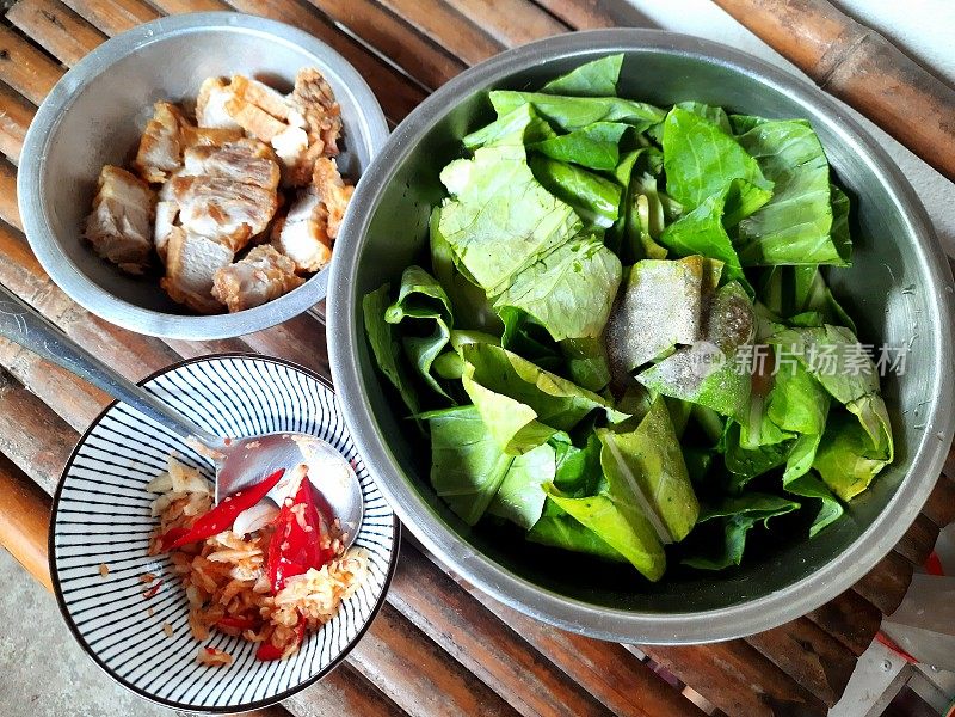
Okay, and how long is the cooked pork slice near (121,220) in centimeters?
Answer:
approx. 4.0cm
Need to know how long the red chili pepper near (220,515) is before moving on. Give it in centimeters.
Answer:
approx. 5.4cm
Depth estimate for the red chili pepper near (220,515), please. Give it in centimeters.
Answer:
approx. 39.1cm
